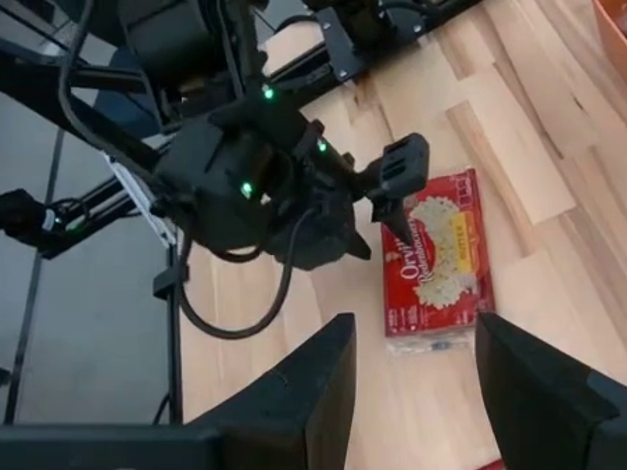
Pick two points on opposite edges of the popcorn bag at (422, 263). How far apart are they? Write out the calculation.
Real size ≈ 9.8 cm
Opposite edges: (384, 269), (487, 255)
Apparent size = √((487 - 384)² + (269 - 255)²) = 104 px
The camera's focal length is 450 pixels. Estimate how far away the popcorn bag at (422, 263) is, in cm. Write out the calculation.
Distance = focal length × real size / apparent size = 450 × 9.8 / 104 = 42.4 cm
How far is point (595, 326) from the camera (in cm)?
36.3
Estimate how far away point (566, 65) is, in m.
0.470
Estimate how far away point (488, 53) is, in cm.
52.0
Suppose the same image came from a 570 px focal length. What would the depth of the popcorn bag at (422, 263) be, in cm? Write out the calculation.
Distance = focal length × real size / apparent size = 570 × 9.8 / 104 = 53.7 cm
